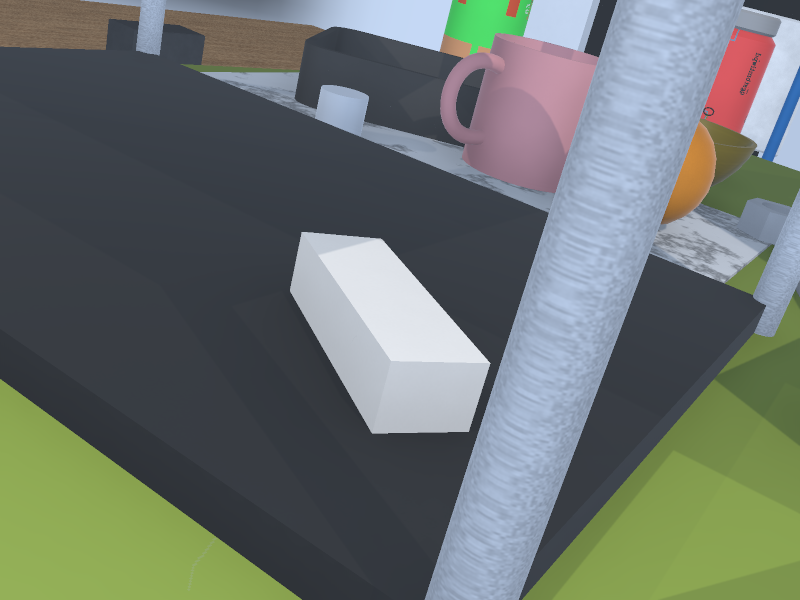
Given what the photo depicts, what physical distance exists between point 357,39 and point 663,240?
35.6cm

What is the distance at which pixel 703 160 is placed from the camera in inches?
19.56

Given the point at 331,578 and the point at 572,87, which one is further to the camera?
the point at 572,87

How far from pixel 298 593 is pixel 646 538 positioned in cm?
10.3

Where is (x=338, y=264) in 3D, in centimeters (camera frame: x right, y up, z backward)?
(-1.9, 1.1, -26.5)

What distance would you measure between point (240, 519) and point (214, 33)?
210.11 inches

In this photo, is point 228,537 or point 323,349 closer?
point 228,537

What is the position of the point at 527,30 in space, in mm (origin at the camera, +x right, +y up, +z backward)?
(337, 713, -2270)

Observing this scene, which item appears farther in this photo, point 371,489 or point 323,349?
point 323,349

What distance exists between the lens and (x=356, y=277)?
25.9 cm

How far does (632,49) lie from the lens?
0.375ft

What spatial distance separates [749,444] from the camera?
302 mm

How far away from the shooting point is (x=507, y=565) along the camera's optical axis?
14.6cm

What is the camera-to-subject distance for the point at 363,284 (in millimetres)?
255

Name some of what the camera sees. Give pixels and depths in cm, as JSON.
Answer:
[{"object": "nut", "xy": [763, 219], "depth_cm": 57.0}, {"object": "mug", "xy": [521, 109], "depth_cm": 53.9}]

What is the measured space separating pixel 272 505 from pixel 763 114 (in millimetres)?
2189

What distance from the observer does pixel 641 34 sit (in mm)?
113

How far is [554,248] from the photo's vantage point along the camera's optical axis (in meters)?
0.127
